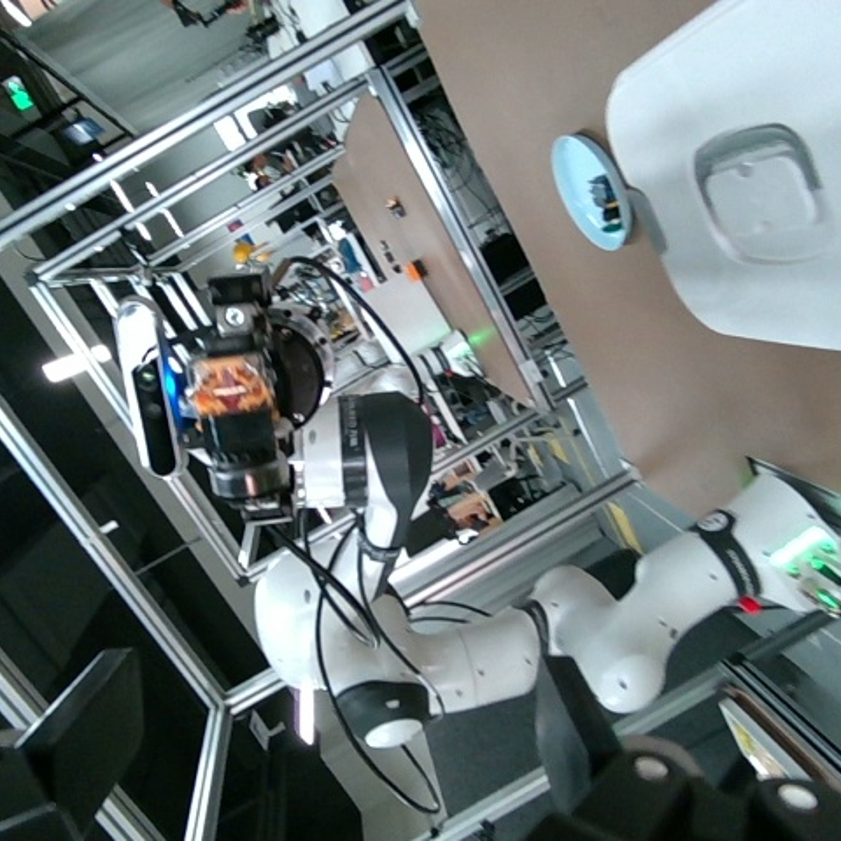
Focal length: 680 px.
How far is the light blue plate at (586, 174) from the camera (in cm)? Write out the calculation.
Actual size ≈ 17.9 cm
Edge pixels: (568, 135), (617, 248)
Size in pixels = √((617 − 568)² + (248 − 135)²) = 123 px
Depth = focal length × actual size ÷ size in pixels = 680 × 17.9 ÷ 123 = 99.0 cm
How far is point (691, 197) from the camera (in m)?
0.521
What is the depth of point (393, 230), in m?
3.064
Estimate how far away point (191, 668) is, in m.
1.593
